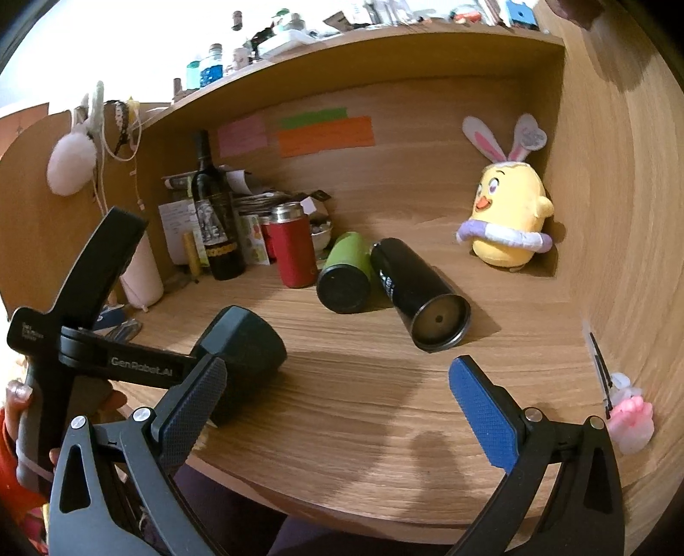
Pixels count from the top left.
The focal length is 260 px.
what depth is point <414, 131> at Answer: Looks like 45.0 cm.
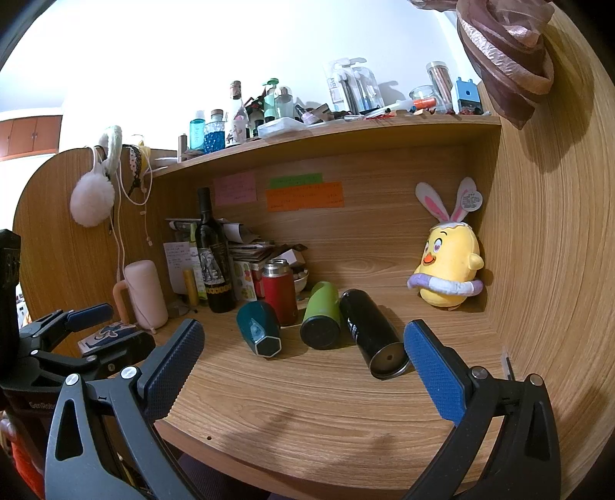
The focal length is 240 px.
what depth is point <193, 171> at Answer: Looks like 50.7 cm.
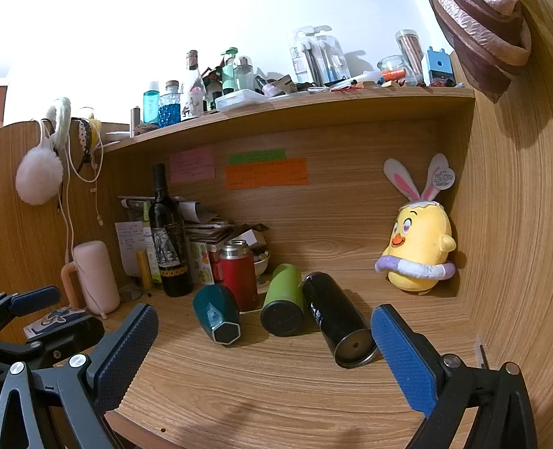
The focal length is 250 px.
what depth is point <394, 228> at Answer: Looks like 48.2 cm.
